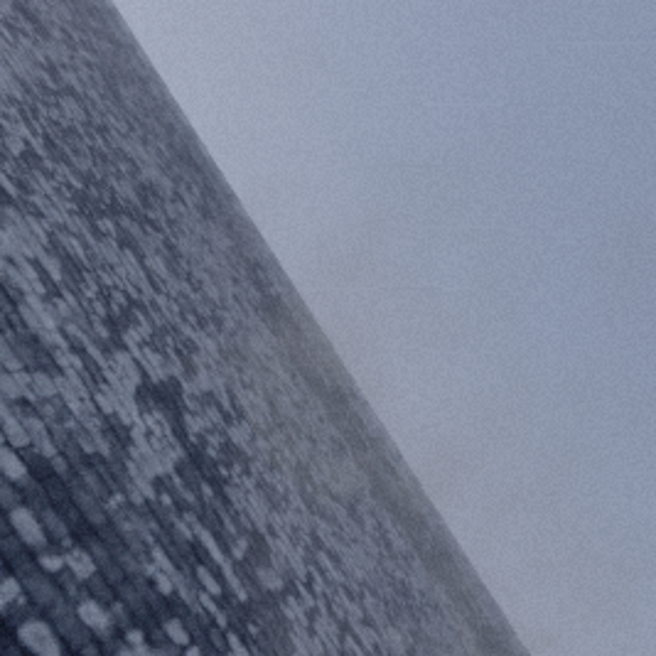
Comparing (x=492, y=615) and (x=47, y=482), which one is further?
(x=492, y=615)

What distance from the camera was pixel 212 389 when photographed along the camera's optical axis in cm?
1030

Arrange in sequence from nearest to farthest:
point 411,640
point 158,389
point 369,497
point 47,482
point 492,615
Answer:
point 47,482, point 158,389, point 411,640, point 369,497, point 492,615

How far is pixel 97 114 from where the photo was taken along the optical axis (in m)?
12.1

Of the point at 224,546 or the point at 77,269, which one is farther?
the point at 77,269

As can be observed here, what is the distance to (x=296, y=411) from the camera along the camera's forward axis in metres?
12.0

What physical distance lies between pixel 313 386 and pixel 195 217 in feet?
10.3

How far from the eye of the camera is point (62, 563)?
6.78 metres

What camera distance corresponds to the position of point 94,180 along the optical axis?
1088cm

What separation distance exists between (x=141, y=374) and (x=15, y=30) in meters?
5.13

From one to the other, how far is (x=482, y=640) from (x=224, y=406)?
641 centimetres

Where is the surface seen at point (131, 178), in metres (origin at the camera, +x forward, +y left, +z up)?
(11.81, 2.52, 1.97)

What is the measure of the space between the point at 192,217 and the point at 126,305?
11.0 feet

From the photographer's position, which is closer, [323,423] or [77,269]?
[77,269]

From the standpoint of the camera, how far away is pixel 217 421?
32.7ft

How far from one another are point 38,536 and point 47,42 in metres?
7.69

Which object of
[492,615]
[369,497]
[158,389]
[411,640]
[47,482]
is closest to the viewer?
[47,482]

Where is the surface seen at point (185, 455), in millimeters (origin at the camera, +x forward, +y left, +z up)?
(8980, 1463, -1430)

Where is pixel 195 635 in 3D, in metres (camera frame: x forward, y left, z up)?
(7.42, 1.17, -2.85)

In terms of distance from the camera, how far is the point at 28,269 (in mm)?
8666

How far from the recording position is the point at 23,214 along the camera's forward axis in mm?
9147

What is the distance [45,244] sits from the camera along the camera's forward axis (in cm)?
916

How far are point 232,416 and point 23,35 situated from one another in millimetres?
5592
